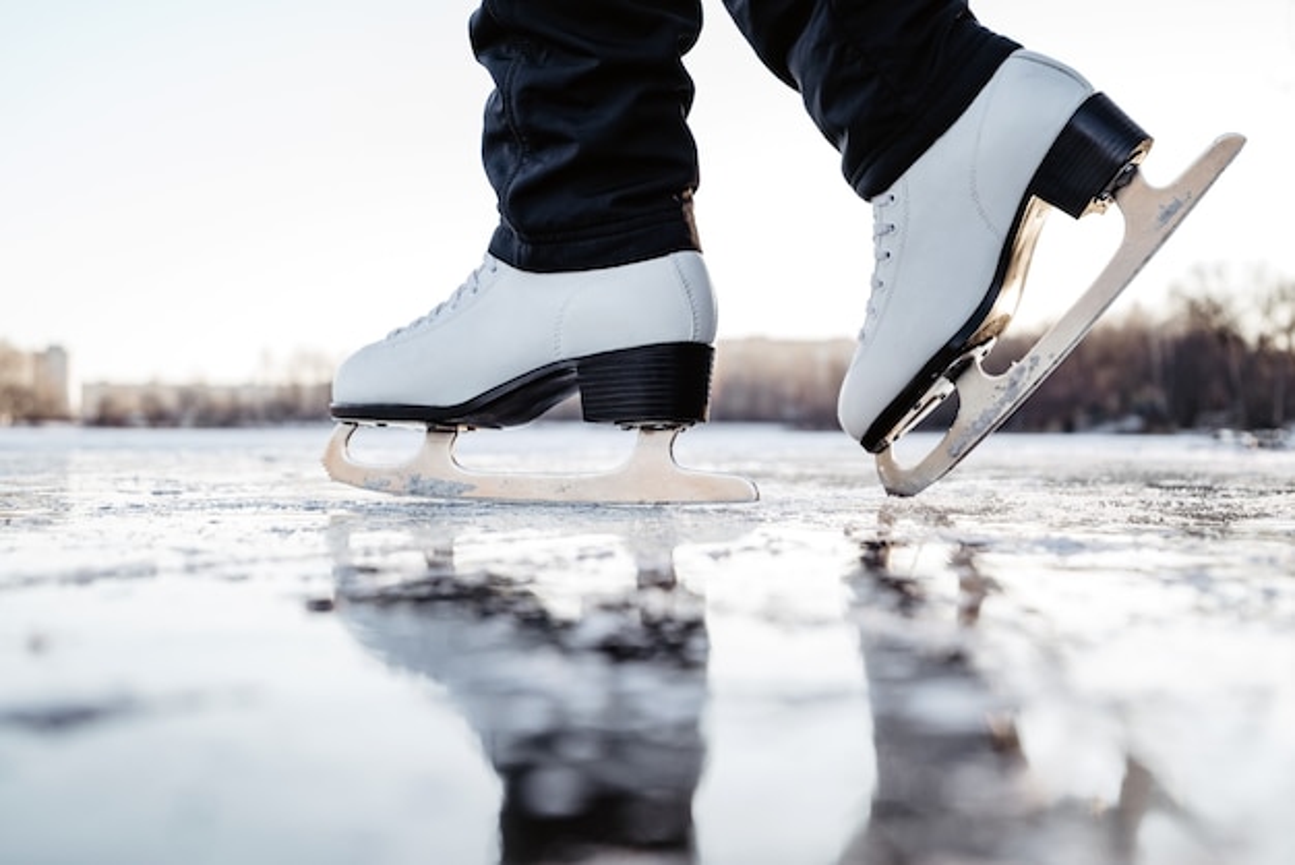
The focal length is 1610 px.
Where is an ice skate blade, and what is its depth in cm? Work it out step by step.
Pixel: (543, 489)
Edge pixels: (327, 468), (754, 485)
Apparent size = sqrt((754 - 327)^2 + (485 - 468)^2) = 427 px
True size: about 28.0 cm
Distance from the camera = focal length * true size / apparent size = 1610 * 28.0 / 427 = 105.6 cm
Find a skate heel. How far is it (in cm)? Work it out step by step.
Pixel: (646, 385)
Edge pixels: (580, 392), (708, 379)
Apparent size = sqrt((708 - 580)^2 + (392 - 379)^2) = 129 px
True size: about 8.3 cm
Distance from the camera = focal length * true size / apparent size = 1610 * 8.3 / 129 = 103.6 cm
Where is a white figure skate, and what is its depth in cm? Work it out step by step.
Pixel: (989, 255)
Edge pixels: (865, 445), (1105, 98)
Apparent size = sqrt((1105 - 865)^2 + (445 - 98)^2) = 422 px
True size: about 25.4 cm
Distance from the camera = focal length * true size / apparent size = 1610 * 25.4 / 422 = 96.9 cm
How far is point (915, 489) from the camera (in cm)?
104.2
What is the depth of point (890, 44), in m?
0.949
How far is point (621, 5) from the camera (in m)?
1.021
